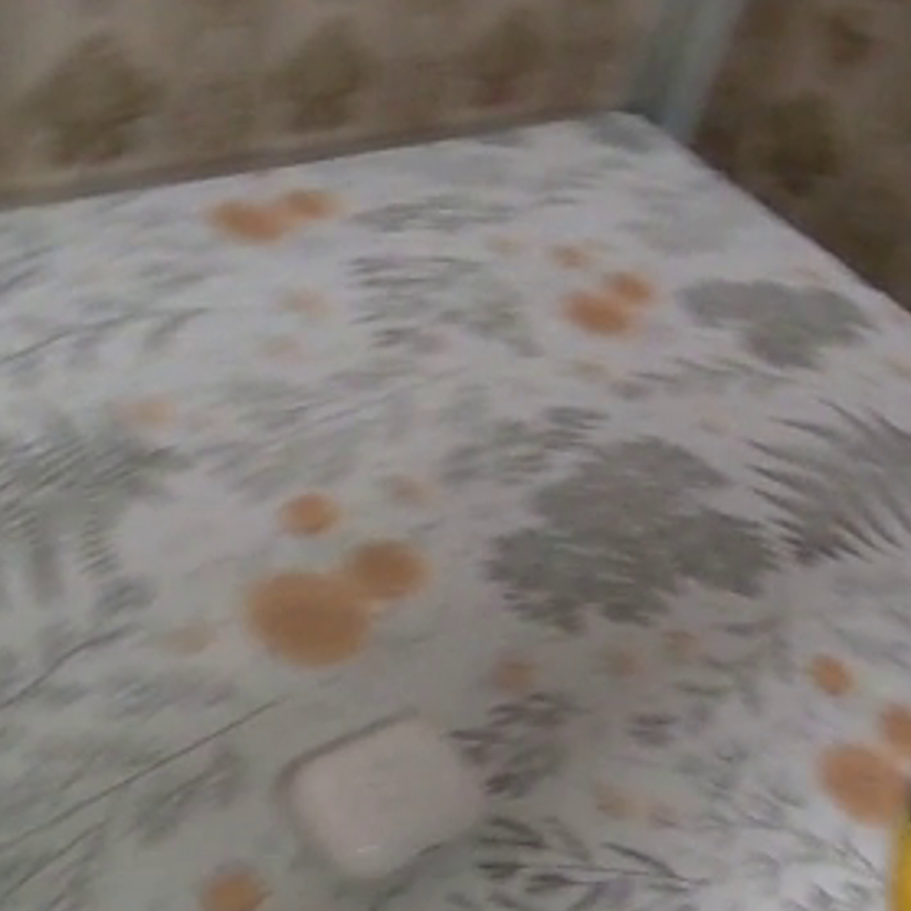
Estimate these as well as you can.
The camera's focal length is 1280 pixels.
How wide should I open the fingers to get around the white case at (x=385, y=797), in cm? 5.6 centimetres
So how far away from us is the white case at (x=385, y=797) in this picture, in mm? Roughly 395 millimetres from the viewpoint.
